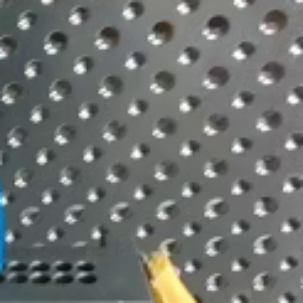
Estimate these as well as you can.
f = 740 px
range the grey connector seen at [18, 296] to the perforated table seen at [282, 109]	0.211 m.
depth to the perforated table seen at [282, 109]	0.308 m.
the spot at pixel [131, 289] vs the spot at pixel [109, 28] nearer camera	The spot at pixel [131, 289].
the spot at pixel [40, 178] compared to the grey connector seen at [18, 296], nearer	The grey connector seen at [18, 296].
the spot at pixel [94, 30] depth estimate	0.289 m.
the spot at pixel [176, 287] → the spot at pixel [131, 289] length	0.012 m.
the spot at pixel [176, 287] z distance from camera	0.126 m.
the spot at pixel [168, 134] depth	0.313 m.
